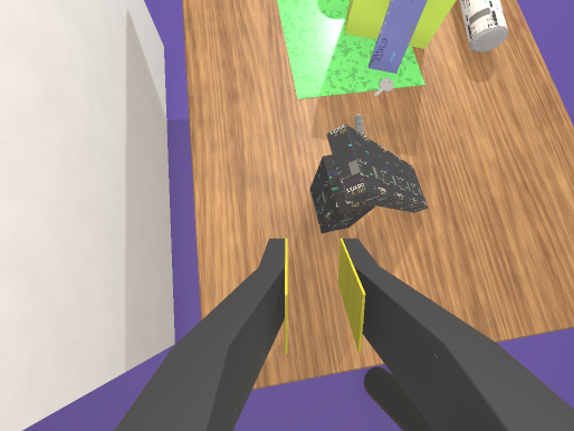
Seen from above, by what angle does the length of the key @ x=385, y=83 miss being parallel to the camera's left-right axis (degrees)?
43
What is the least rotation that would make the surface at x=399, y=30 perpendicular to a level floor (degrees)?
20
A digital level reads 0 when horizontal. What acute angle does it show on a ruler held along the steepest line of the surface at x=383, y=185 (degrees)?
49
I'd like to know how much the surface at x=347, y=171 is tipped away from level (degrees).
41
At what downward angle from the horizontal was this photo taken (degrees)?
77
